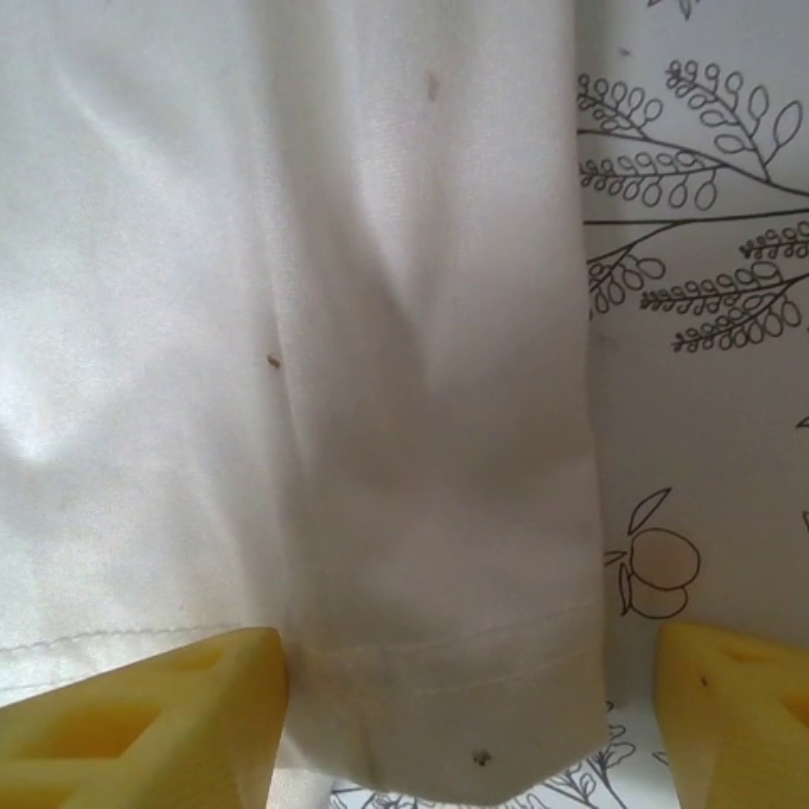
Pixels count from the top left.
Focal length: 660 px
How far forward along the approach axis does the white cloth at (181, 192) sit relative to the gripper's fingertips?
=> Something like 0.031 meters.
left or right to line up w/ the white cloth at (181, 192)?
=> Left, judging by the image.
